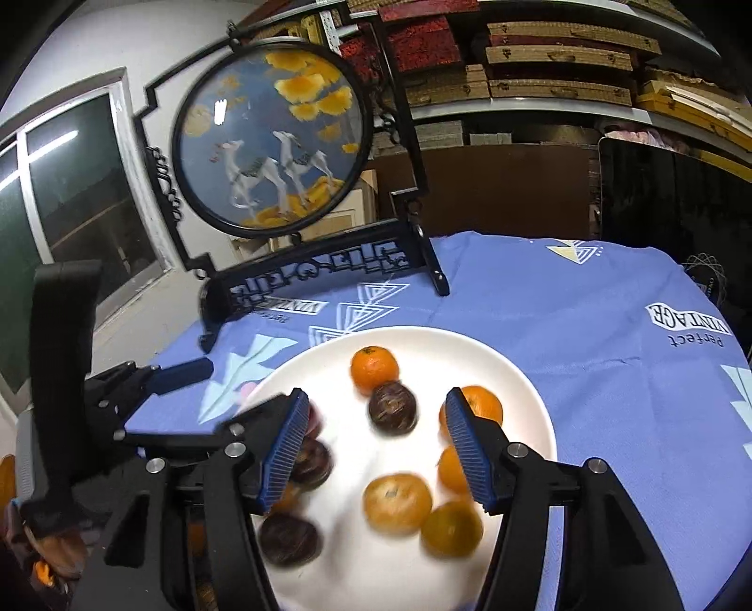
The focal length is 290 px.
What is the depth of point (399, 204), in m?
0.384
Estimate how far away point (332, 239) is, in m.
0.407
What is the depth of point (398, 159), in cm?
100.2
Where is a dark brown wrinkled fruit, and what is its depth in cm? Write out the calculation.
Pixel: (393, 408)
Opposite edges: (368, 409), (416, 406)
Size in pixels = sqrt((416 - 368)^2 + (409 - 406)^2) = 48 px
True size: about 3.7 cm
Distance from the camera = focal length * true size / size in pixels = 290 * 3.7 / 48 = 22.4 cm
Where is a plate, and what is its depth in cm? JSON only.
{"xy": [364, 569], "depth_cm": 13.3}
